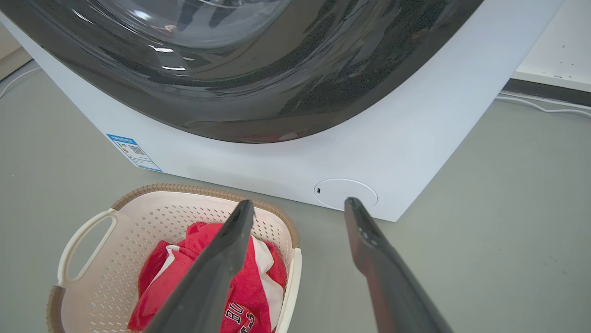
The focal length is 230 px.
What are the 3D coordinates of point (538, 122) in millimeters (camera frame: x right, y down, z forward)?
(598, -105, 525)

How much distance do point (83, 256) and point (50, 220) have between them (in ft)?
0.444

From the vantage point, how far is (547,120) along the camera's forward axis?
1.728 feet

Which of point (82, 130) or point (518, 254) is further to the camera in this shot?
point (82, 130)

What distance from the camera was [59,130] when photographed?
22.48 inches

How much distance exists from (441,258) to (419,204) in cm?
9.9

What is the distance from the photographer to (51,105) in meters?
0.621

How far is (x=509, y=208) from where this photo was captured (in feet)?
1.382

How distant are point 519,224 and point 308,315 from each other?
0.423m

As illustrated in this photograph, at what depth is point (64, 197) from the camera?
470mm

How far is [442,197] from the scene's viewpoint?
439mm

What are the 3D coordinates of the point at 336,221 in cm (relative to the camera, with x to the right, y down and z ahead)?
(7.9, 10.5, 42.5)

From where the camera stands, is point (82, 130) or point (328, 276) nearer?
point (328, 276)

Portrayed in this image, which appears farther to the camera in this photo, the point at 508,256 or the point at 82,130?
the point at 82,130

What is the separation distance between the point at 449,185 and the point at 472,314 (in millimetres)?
227

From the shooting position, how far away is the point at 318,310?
35.6cm

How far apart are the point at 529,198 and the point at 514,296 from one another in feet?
0.662

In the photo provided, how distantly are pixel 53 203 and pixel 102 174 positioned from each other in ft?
0.378

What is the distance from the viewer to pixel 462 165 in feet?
1.553

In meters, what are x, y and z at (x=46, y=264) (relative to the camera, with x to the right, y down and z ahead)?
(-0.468, 0.187, 0.399)

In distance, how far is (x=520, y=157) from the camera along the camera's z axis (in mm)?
476
